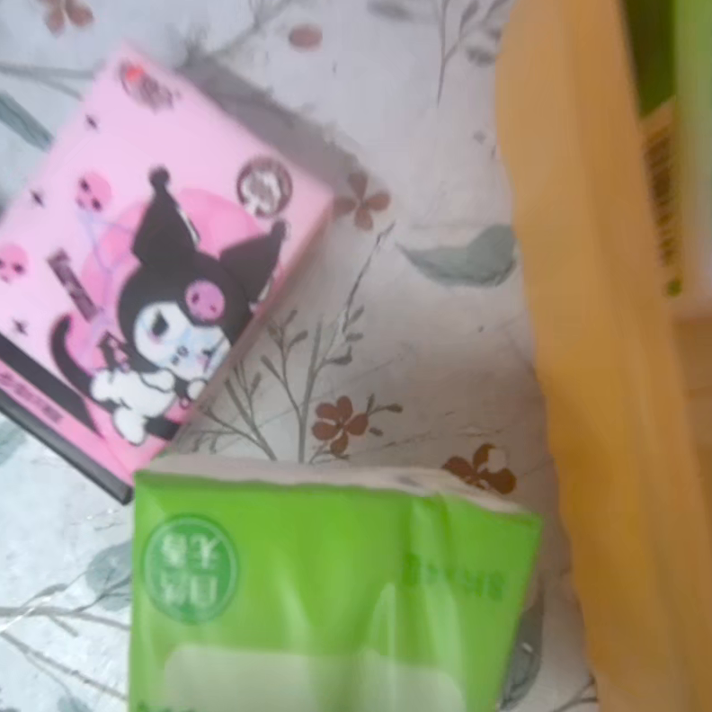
Someone told to hand over the left one of the pink cartoon tissue packet at 123,276 and the green packet at 326,594, as seen in this photo, gives the pink cartoon tissue packet at 123,276. Was that wrong?
Answer:
no
If you extend the line from the pink cartoon tissue packet at 123,276 through the green packet at 326,594 beyond the green packet at 326,594, does it keep heading left or right horizontally?
Answer:
right
If you slide a card upward over the picture from the bottom, which of the green packet at 326,594 or the pink cartoon tissue packet at 123,276 disappears sooner?
Answer:
the green packet
